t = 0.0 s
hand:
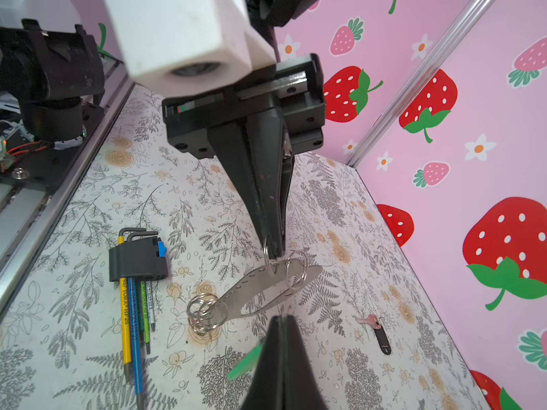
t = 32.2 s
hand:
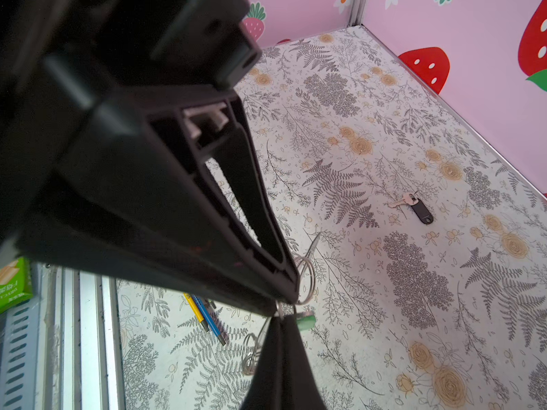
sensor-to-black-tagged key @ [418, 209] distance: 38.5 cm
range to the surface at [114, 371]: 30.2 cm
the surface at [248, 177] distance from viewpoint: 9.7 cm
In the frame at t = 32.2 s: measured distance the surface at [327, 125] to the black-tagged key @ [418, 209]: 23.5 cm
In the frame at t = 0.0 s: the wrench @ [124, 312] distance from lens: 25.1 cm
